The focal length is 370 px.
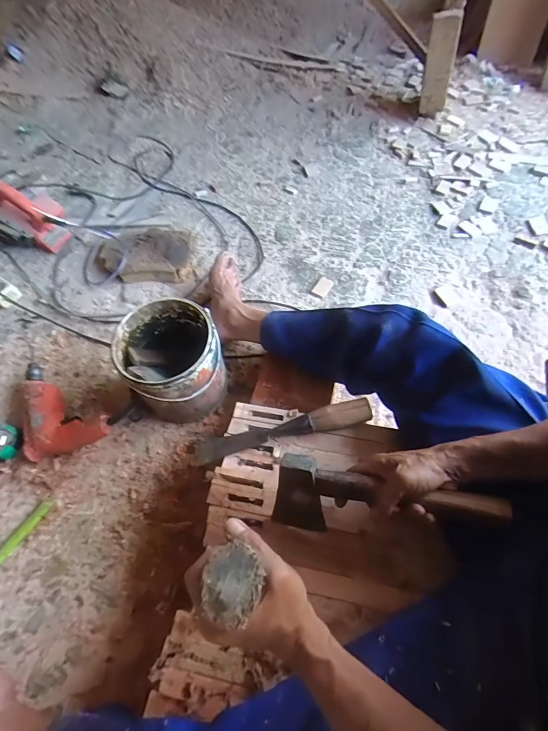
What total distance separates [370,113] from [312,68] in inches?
13.03

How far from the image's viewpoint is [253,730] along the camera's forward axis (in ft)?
1.299

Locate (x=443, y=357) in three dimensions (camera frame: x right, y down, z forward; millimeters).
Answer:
(234, -12, 515)

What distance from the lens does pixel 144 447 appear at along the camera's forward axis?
0.751 meters

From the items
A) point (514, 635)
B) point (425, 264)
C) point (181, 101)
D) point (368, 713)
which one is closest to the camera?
point (368, 713)

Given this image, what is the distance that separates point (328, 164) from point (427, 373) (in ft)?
3.096

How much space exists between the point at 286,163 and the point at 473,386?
101.0cm

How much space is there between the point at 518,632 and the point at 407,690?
0.126m

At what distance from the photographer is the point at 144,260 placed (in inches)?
38.05

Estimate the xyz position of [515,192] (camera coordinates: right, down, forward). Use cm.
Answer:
(70.5, -50.4, 109.0)

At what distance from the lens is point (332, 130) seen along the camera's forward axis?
1.277m

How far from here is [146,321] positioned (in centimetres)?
72.5

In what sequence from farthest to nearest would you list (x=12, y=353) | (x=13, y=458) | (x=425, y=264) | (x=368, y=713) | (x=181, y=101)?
(x=181, y=101) > (x=425, y=264) > (x=12, y=353) > (x=13, y=458) > (x=368, y=713)

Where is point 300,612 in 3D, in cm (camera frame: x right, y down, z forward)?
(2.3, 20.8, 31.5)

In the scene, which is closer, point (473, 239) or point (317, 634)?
point (317, 634)

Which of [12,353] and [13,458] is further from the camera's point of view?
[12,353]

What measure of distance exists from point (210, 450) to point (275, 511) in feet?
0.467

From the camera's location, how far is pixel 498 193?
1084 millimetres

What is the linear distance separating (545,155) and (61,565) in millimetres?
1653

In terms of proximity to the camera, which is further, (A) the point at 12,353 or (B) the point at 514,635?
(A) the point at 12,353

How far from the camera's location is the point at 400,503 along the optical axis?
45.1cm

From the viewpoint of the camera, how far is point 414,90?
1.326m

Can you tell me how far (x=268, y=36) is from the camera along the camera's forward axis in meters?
1.473
